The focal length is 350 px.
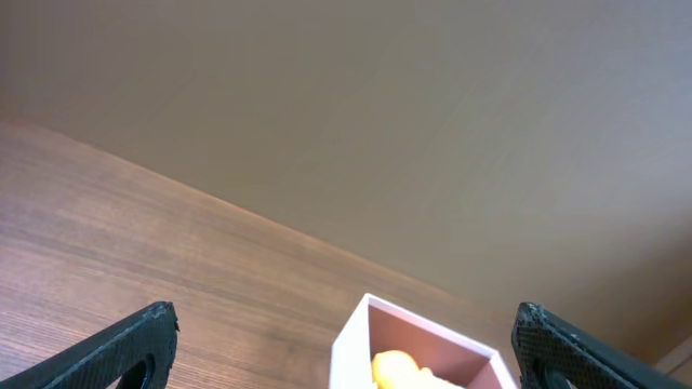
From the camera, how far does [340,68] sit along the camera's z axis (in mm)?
564

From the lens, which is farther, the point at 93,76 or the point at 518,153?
the point at 518,153

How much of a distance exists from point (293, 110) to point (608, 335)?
908 millimetres

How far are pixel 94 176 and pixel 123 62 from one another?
18.4 cm

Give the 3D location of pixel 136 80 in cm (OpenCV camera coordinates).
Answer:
(-33.4, -18.3, 55.4)

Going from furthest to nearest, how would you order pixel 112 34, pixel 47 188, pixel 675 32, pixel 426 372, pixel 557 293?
1. pixel 557 293
2. pixel 675 32
3. pixel 112 34
4. pixel 47 188
5. pixel 426 372

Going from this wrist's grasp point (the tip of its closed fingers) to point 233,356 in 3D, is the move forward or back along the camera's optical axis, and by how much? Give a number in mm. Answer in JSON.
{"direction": "forward", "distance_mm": 267}

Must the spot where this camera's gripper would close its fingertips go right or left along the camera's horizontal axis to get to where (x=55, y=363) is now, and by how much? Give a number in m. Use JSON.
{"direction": "left", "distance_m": 0.051}

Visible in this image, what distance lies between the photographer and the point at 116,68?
1.788 feet

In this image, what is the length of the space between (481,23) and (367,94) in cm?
20.8

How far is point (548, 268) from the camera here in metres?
0.751

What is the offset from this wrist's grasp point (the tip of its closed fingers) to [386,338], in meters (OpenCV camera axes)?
(0.051, 0.146, 0.343)

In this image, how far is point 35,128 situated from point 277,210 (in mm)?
404

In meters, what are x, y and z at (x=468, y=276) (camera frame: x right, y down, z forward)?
(0.260, 0.172, 0.745)

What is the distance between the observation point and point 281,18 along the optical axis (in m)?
0.530

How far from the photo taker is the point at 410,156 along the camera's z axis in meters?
0.631

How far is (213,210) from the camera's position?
1.953ft

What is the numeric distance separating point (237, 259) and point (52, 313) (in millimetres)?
223

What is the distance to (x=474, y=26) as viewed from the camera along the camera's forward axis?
547mm

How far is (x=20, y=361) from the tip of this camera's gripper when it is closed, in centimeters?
32.0

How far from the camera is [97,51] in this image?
0.534 metres

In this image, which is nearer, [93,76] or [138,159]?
[93,76]

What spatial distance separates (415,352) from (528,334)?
0.399m

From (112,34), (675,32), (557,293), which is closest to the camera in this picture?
(112,34)

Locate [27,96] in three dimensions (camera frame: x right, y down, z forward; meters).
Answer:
(-0.507, -0.157, 0.552)

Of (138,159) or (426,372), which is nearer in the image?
(426,372)

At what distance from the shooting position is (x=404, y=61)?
0.564 metres
